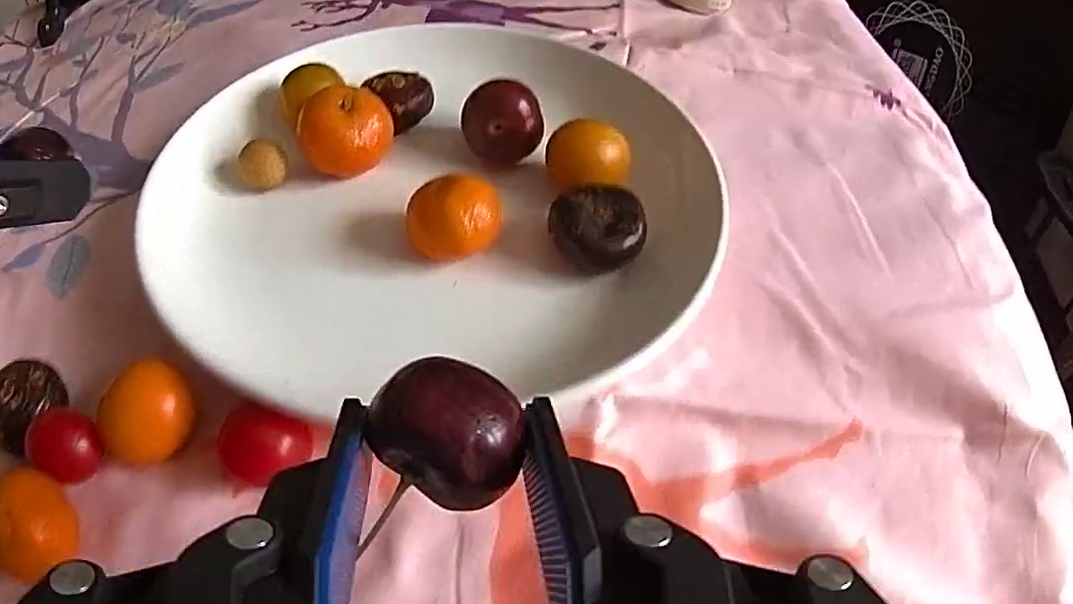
> If a spotlight sweeping sideways lit the red tomato at (258, 441) first and then the dark plum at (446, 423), which way was it moving, right or left?
A: right
B: left
A
> Moving at the same steady speed straight from the camera, which could the gripper reach last, the dark plum or the red tomato at (258, 441)?
A: the dark plum
B: the red tomato
B
> Suppose both were swapped for identical balls at the same spots. Which ball would appear larger, the dark plum or the red tomato at (258, 441)?
A: the red tomato
B: the dark plum
B
> If this image were shown on a transparent display and viewed from its back, is the dark plum to the right or left of the red tomato at (258, 441)?
A: left
B: right
A
